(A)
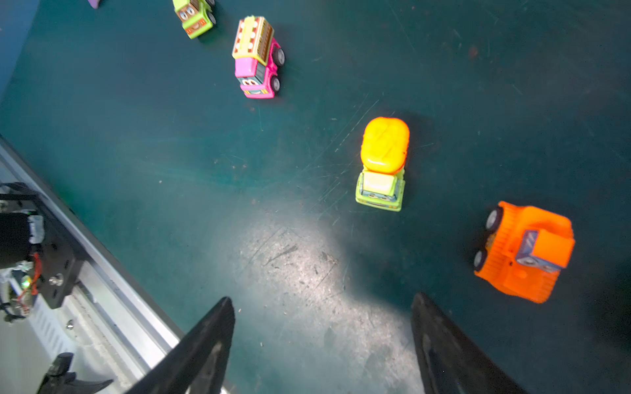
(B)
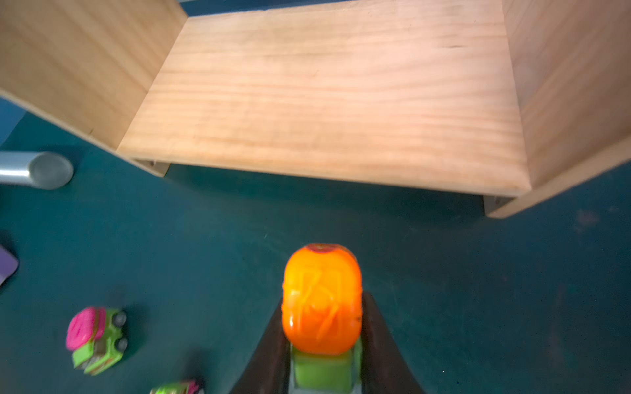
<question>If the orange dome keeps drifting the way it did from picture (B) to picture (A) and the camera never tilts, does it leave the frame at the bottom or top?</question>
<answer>top</answer>
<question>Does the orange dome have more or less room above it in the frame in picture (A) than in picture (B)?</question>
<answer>less</answer>
